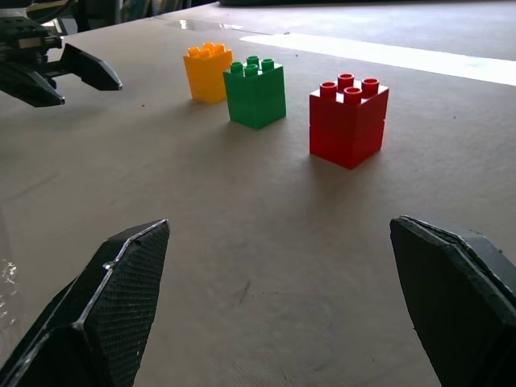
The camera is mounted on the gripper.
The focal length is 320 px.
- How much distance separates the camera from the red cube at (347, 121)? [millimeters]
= 167
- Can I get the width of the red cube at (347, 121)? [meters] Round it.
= 0.04
